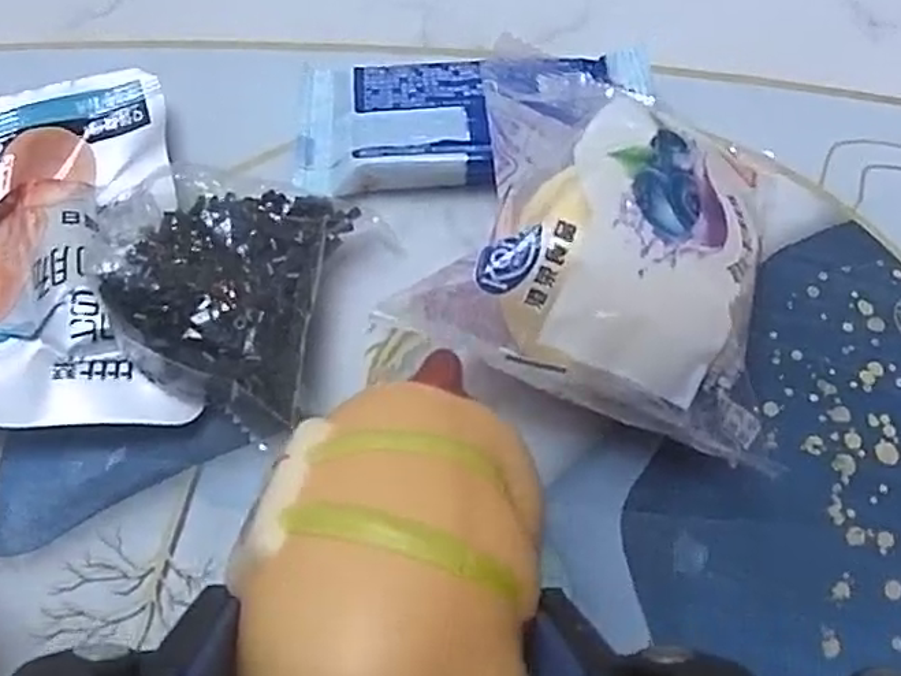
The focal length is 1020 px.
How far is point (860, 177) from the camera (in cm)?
25.7
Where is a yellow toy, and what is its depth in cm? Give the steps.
Position in the image: (383, 575)
Edge pixels: (234, 592), (536, 590)
Size in pixels = √((536 − 234)² + (592 − 590)²) = 302 px
True size ≈ 4.0 cm
Depth = focal length × true size / size in pixels = 1020 × 4.0 / 302 = 13.5 cm
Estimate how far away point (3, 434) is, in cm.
22.7
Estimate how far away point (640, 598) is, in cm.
19.7
